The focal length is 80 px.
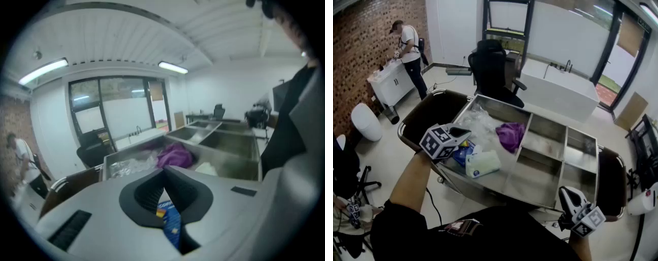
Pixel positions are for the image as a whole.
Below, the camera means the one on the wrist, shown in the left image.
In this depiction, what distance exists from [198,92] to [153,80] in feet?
5.971

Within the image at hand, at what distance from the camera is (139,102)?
7.776 feet

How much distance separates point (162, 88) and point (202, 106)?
176.6cm

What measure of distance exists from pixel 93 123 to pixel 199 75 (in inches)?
150.74

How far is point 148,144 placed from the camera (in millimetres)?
414

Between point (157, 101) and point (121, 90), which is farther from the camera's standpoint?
point (157, 101)

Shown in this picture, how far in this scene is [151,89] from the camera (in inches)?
100.34

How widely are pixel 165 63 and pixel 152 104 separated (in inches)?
56.15

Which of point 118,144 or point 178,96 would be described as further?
point 178,96

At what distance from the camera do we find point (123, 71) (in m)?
1.711

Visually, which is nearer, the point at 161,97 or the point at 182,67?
the point at 182,67

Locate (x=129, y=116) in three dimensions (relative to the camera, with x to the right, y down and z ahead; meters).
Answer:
(-1.020, -0.405, 2.220)

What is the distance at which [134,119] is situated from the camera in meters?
2.319

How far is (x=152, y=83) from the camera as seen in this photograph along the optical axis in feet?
8.260

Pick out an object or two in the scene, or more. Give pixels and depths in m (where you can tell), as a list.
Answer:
- blue packet (171, 224)
- purple cloth (175, 154): 0.294 m

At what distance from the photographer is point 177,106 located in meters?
3.093

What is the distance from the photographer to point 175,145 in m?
0.357

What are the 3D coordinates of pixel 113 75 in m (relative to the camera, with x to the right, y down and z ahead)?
(-1.431, -1.573, 1.708)
